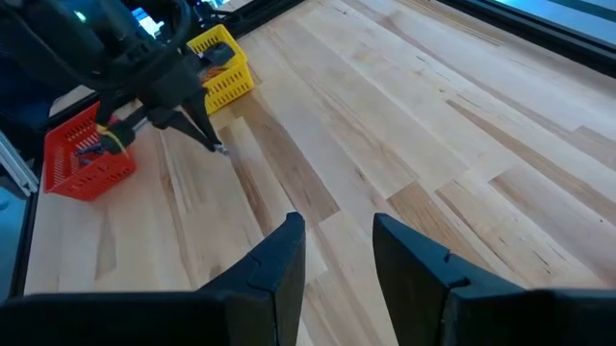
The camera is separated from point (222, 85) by 18.7 in.
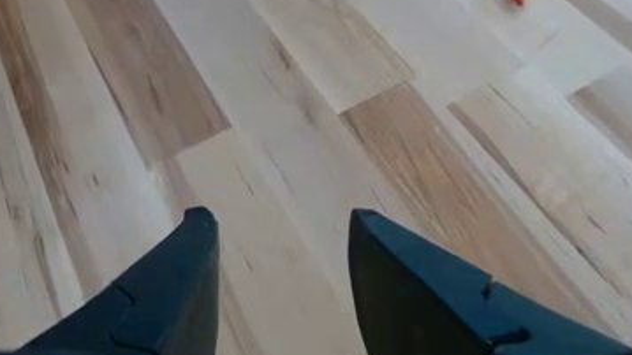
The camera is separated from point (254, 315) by 8.6 in.
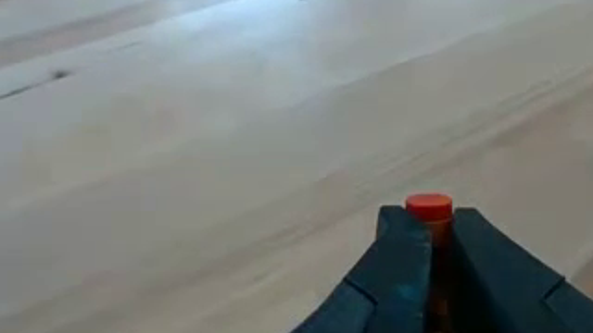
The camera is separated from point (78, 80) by 12.2 in.
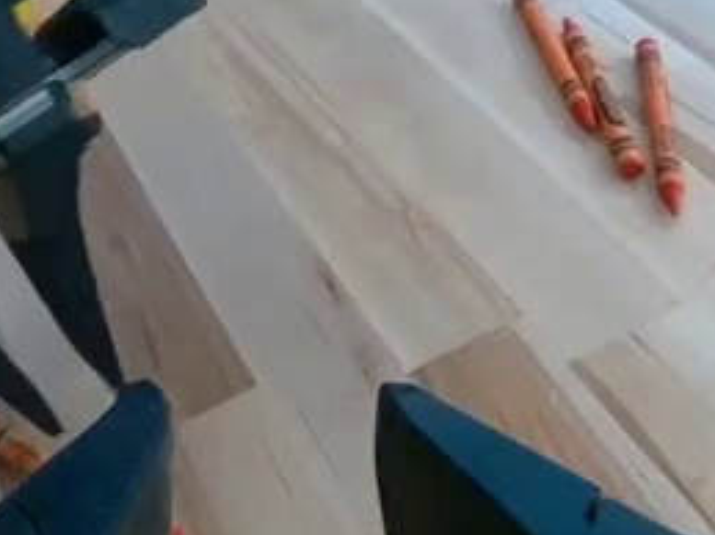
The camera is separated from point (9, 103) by 7.0 in.
